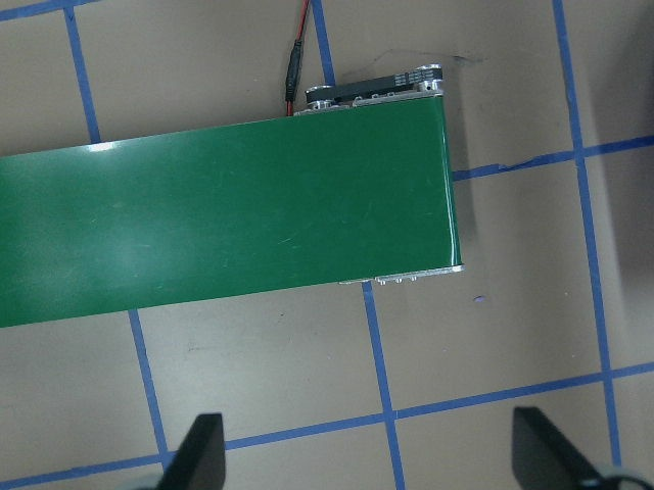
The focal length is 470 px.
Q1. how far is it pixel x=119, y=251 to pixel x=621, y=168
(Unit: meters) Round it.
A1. 0.50m

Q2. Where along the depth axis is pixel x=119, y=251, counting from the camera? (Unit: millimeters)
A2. 420mm

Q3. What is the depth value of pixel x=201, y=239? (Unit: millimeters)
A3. 420mm

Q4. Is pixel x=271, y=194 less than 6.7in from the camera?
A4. no

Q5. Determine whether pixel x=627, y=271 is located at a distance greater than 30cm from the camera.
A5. yes

